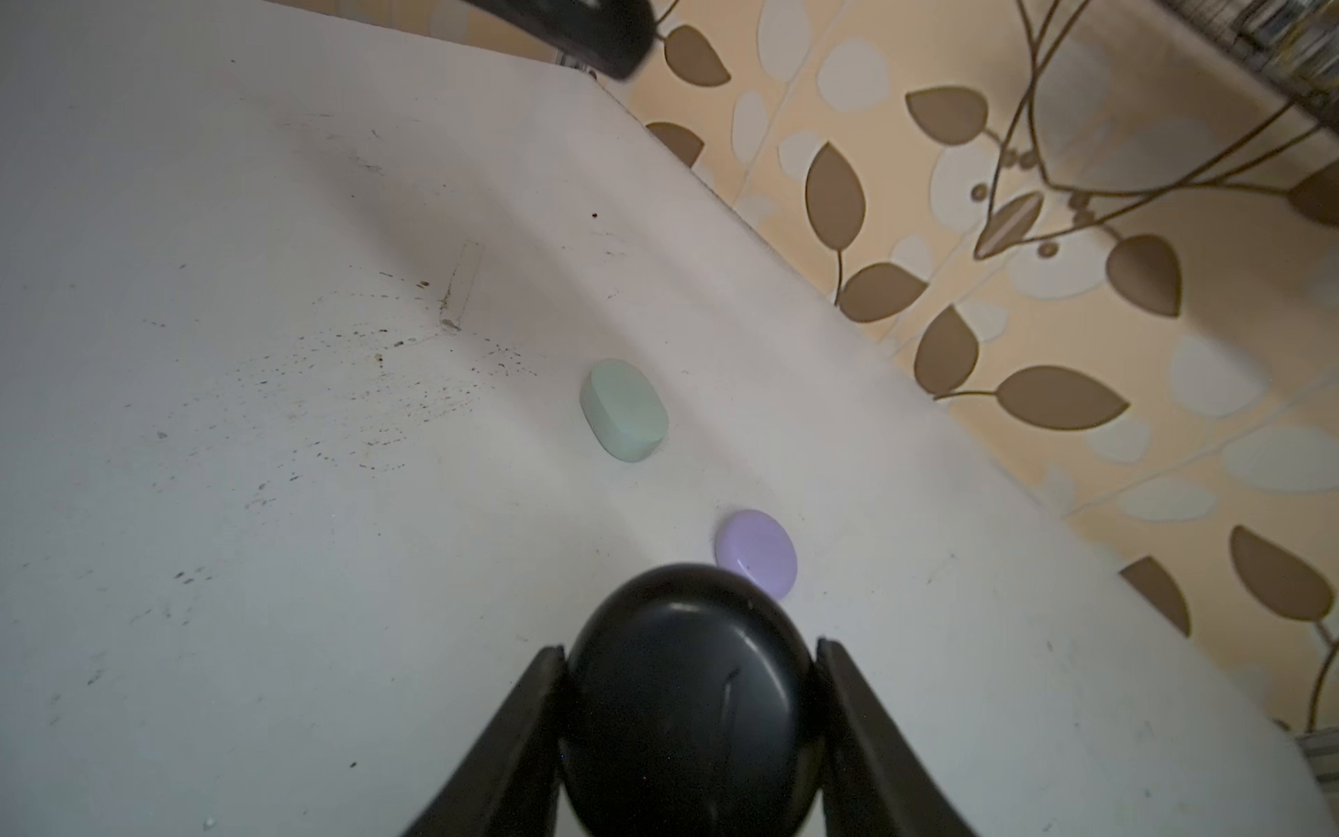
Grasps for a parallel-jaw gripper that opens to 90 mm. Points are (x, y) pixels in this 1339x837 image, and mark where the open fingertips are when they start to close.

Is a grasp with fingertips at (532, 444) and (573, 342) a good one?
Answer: No

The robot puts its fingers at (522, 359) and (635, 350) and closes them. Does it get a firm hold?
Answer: No

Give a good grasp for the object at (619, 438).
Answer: [[559, 442], [675, 420]]

